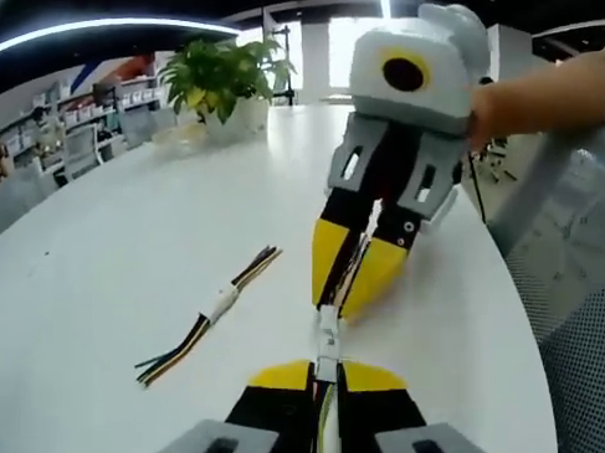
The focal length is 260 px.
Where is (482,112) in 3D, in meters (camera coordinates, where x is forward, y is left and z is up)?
(0.164, -0.146, 0.099)

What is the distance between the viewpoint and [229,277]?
0.210 metres

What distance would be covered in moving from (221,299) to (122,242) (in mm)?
200

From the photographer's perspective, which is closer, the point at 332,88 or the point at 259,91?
the point at 259,91

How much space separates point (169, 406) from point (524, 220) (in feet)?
1.147

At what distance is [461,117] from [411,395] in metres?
0.162

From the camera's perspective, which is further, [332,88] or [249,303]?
[332,88]

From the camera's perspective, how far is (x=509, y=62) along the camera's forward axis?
9.165 ft

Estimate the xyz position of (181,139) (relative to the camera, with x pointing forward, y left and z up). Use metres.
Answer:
(0.636, 0.332, 0.238)

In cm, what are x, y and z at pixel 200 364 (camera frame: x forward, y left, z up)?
(13.8, 6.6, -8.4)

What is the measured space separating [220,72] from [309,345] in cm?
67.0

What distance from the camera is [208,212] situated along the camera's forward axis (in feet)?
1.050

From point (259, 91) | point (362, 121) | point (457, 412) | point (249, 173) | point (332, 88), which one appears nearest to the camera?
point (457, 412)

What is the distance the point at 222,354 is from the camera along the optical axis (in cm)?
14.5

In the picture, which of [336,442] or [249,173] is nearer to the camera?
[336,442]

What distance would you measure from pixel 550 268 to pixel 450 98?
0.655 ft

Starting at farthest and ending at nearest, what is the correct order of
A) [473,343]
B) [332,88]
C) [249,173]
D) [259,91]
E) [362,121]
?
1. [332,88]
2. [259,91]
3. [249,173]
4. [362,121]
5. [473,343]

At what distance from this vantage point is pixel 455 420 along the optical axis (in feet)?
0.298

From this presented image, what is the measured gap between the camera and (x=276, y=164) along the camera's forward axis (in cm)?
47.4

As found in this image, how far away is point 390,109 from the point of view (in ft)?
0.493

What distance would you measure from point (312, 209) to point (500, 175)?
3.747m

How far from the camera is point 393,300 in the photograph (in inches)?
6.87

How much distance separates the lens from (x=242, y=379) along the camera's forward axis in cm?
13.0
